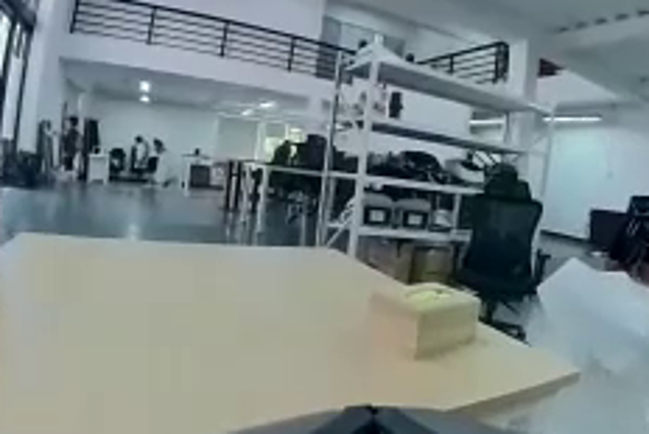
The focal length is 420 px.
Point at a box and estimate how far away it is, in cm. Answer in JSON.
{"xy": [432, 320], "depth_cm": 62.2}
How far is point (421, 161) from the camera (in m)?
3.134
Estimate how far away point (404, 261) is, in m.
3.063
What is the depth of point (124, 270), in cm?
83.6
